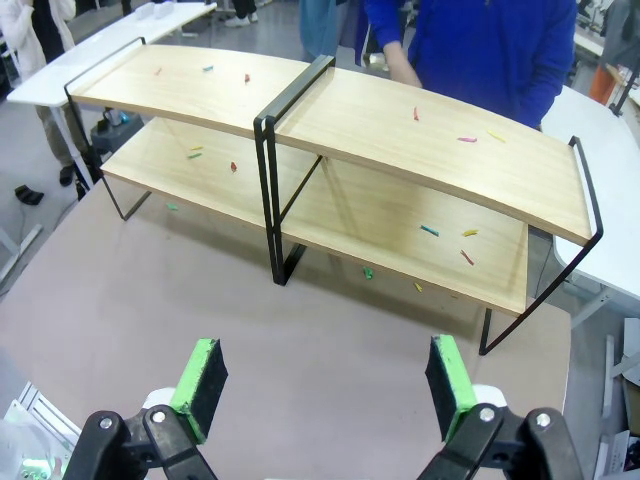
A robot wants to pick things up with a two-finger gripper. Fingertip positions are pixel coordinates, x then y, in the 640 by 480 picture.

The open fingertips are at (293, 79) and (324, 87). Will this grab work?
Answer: Yes

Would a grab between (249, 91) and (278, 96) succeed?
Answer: No

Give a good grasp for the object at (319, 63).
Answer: [[288, 81], [309, 107]]

